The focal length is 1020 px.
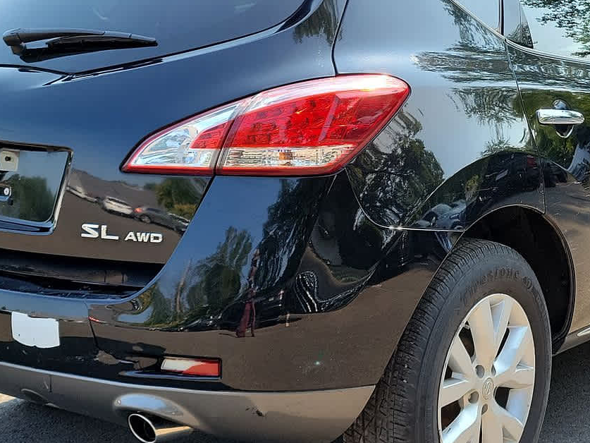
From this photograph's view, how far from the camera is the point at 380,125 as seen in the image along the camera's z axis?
7.91 ft

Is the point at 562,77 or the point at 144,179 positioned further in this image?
the point at 562,77

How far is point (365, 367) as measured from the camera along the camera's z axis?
240 cm

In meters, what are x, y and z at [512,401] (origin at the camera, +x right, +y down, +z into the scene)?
(0.62, 0.52, 2.88)

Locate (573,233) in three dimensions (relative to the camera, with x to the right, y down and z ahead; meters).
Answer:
(0.85, 0.04, 3.06)

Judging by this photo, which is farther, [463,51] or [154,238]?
[463,51]

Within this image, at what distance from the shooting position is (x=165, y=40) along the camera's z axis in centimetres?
247

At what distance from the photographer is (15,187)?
252cm

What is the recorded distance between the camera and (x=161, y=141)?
2.33 metres

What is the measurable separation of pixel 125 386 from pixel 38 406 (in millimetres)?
1613

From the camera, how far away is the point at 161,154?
7.61ft

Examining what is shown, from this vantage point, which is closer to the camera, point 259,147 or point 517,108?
point 259,147

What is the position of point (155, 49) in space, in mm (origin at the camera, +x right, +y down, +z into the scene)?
(-334, -414, 2461)

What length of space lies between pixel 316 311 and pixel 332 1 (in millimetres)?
775

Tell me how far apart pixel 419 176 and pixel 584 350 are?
234 centimetres

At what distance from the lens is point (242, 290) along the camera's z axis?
89.0 inches

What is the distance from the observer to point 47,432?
3.59m

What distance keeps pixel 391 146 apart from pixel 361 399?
0.61m

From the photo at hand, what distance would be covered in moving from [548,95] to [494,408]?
36.9 inches

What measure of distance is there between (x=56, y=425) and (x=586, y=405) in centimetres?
193

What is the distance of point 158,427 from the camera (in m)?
2.47
